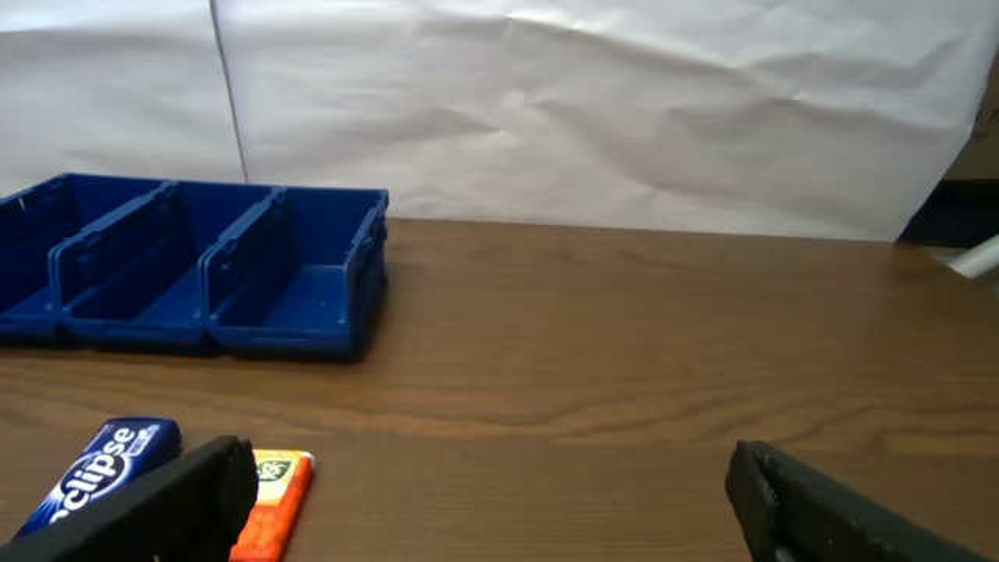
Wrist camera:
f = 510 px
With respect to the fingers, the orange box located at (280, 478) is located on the left.
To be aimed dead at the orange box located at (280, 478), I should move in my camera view down.
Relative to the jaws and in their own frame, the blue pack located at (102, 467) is 203 mm to the left, 129 mm down and 106 mm forward.
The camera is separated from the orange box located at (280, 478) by 270 mm.
